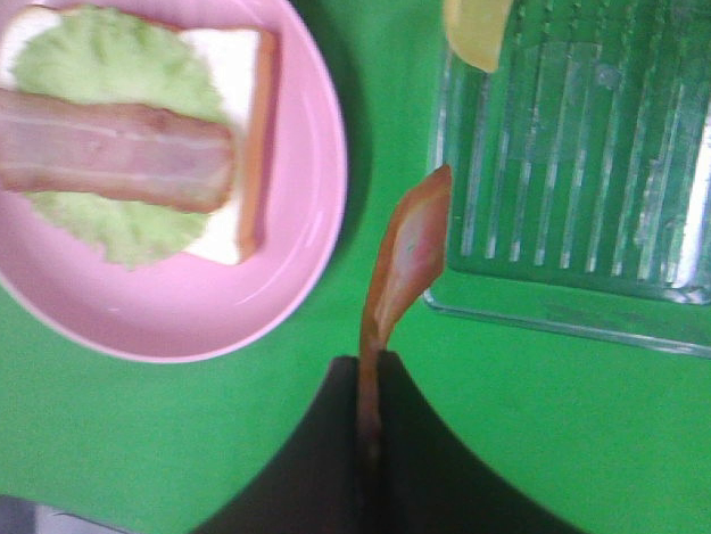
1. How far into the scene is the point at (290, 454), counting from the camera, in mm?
About 82 millimeters.
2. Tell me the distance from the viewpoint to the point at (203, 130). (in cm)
About 25 centimeters.
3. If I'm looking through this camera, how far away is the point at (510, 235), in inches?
About 10 inches.
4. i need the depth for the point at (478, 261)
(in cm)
About 27 centimeters.
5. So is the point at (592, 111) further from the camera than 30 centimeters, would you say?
No.
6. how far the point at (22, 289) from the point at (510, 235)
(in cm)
About 24 centimeters.
